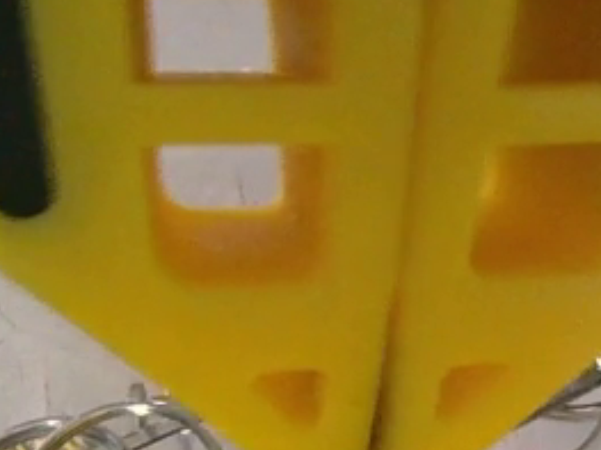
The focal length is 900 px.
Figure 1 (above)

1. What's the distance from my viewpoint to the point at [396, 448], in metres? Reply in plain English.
The range from the camera to the point at [396, 448] is 0.06 m.
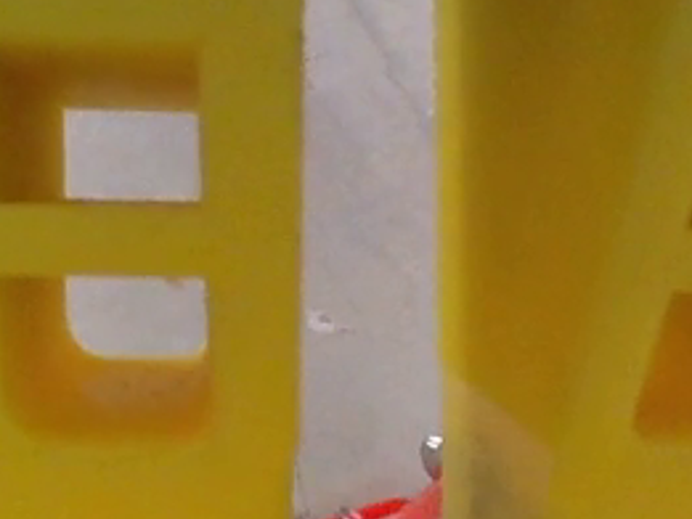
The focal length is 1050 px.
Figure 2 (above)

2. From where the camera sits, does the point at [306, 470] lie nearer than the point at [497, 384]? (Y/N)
N
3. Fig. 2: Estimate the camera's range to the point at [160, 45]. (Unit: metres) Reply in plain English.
Relative to the camera, the point at [160, 45] sits at a depth of 0.04 m.
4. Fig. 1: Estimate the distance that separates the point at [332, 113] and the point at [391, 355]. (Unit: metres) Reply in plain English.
A straight line from the point at [332, 113] to the point at [391, 355] would be 0.02 m long.
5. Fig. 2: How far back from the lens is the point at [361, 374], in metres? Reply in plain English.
Seen from the camera, the point at [361, 374] lies at a depth of 0.27 m.
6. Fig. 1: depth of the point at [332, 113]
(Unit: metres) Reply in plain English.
The depth at the point at [332, 113] is 0.05 m.
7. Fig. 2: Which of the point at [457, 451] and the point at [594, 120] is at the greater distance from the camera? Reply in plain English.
Between the point at [457, 451] and the point at [594, 120], the more distant from the lens is the point at [457, 451].
